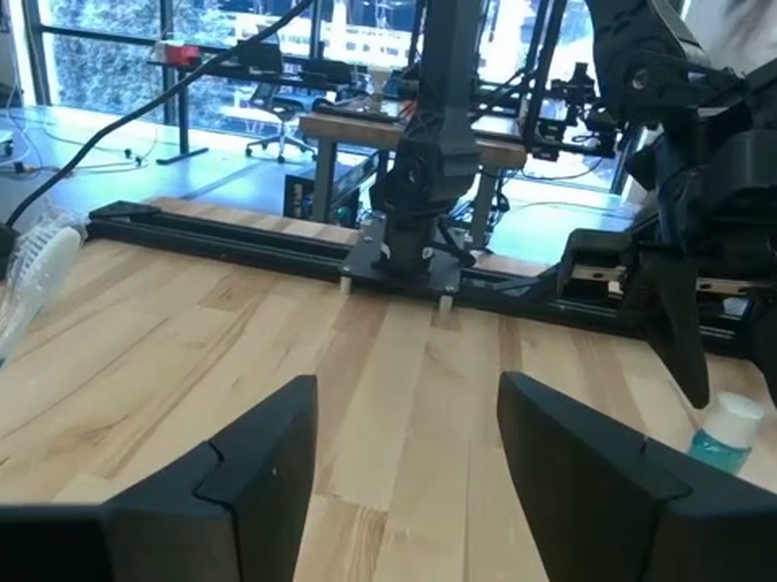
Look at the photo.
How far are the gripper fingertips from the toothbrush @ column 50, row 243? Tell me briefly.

About 15.8 cm.

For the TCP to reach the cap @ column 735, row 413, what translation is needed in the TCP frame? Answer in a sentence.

Go 18.0 cm to the right, 9.3 cm down and 13.6 cm forward.

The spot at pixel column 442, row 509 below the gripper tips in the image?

Yes.

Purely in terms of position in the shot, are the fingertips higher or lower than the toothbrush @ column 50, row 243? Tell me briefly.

The fingertips are lower in the shot.

